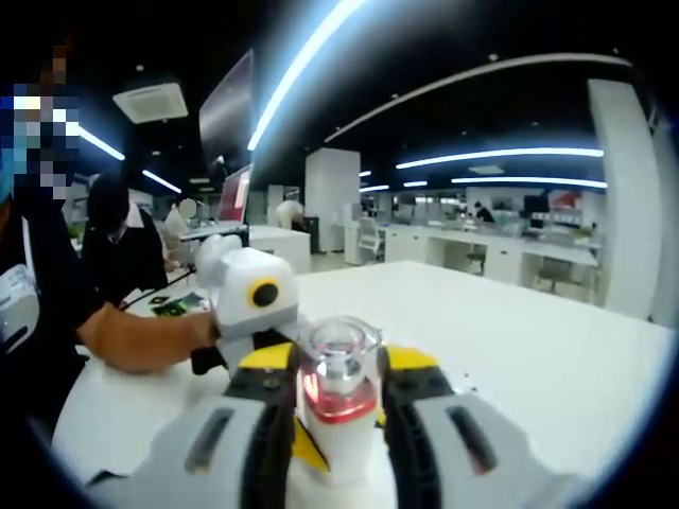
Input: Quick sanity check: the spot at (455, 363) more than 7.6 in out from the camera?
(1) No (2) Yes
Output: 2
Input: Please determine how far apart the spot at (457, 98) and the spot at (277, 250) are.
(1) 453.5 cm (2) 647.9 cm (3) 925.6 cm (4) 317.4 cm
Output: 4
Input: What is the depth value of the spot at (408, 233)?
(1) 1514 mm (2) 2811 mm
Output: 2
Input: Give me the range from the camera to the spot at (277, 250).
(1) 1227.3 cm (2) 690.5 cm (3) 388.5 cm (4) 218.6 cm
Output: 4
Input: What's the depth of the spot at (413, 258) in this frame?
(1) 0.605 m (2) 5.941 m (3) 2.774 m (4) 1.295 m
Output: 3
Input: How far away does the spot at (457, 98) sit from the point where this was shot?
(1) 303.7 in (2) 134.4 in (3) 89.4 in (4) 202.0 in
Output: 3
